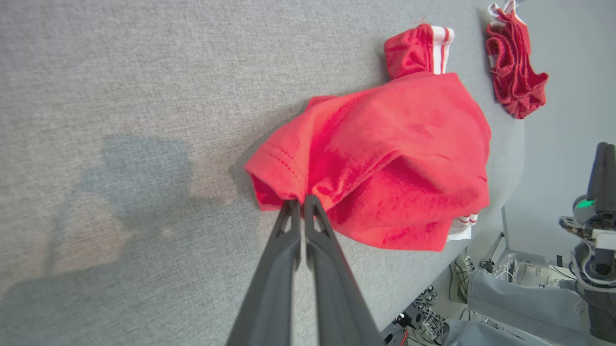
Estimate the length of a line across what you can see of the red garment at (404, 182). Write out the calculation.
True size ≈ 11.0 cm
Edge pixels: (339, 97), (446, 237)
Size in the image = sqrt((446 - 339)^2 + (237 - 97)^2) = 176 px
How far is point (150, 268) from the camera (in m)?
0.128
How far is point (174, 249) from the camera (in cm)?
13.4
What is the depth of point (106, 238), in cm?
11.7
